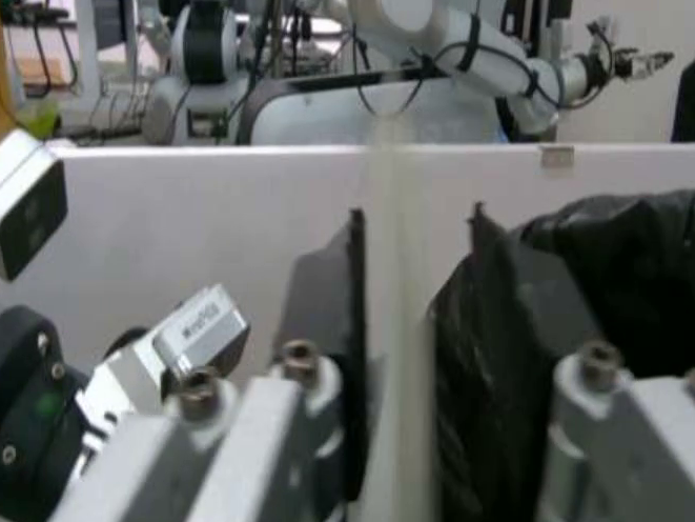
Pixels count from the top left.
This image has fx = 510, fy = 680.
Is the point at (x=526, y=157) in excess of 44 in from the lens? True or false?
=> False
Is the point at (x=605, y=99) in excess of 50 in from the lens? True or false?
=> True
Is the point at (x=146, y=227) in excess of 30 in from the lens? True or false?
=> False
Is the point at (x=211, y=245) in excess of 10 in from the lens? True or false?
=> True
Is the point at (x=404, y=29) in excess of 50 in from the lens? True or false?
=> False
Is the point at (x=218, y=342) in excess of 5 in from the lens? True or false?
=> True
